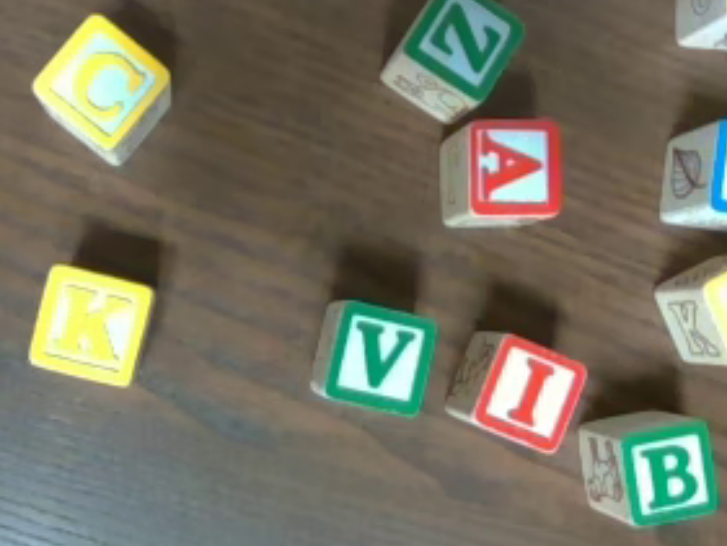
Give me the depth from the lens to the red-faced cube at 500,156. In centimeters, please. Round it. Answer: 26
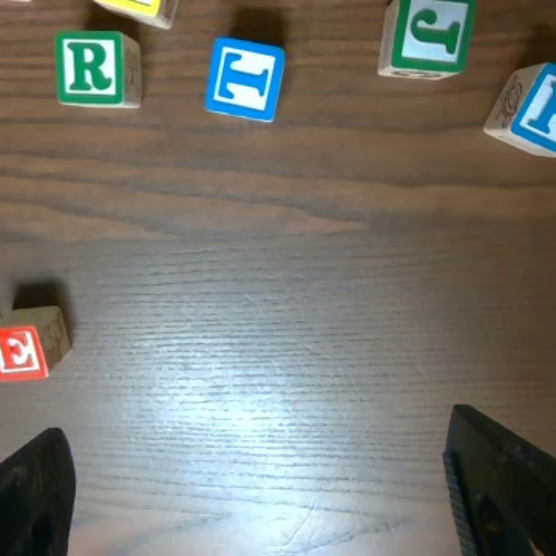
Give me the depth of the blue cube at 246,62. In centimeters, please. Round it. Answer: 21
